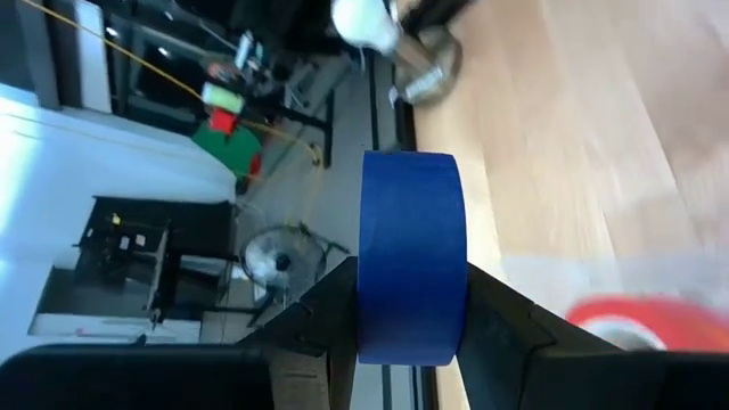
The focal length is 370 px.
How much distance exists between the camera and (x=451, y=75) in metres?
0.442

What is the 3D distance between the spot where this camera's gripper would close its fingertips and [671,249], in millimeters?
215

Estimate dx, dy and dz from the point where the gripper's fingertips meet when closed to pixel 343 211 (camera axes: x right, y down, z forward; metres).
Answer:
(-0.175, -0.004, 2.392)

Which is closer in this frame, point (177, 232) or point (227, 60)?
point (227, 60)

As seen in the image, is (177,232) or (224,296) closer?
(177,232)

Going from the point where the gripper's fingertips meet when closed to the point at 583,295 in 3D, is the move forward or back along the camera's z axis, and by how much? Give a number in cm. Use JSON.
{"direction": "forward", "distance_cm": 15.7}

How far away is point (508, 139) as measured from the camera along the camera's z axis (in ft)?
1.172

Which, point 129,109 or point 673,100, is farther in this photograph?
point 129,109

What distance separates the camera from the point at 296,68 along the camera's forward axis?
3675mm

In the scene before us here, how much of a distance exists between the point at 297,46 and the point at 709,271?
249.2cm

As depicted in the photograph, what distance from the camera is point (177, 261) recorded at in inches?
116.57

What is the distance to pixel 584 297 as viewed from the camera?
26.5cm

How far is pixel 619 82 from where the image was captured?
0.278 metres

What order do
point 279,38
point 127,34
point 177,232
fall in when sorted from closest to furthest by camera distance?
point 279,38 → point 177,232 → point 127,34

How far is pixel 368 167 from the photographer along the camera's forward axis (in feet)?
0.313

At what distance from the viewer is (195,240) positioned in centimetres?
409.4

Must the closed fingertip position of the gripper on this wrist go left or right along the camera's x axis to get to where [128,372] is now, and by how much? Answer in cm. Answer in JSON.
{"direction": "left", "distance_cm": 3.3}

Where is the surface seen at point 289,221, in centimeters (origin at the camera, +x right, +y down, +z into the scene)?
(-70.3, 11.3, 333.1)

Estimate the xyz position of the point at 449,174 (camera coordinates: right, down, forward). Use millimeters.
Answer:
(21, -9, 94)

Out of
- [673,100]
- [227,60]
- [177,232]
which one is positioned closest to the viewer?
[673,100]

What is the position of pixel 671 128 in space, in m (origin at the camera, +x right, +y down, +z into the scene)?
(0.201, -0.054, 0.241)

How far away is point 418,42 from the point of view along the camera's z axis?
0.441 m

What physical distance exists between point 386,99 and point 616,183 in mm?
2177

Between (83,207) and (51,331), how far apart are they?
4.240ft

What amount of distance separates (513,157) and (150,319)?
3.091 metres

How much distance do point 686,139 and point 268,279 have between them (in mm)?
2381

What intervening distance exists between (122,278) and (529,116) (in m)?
3.110
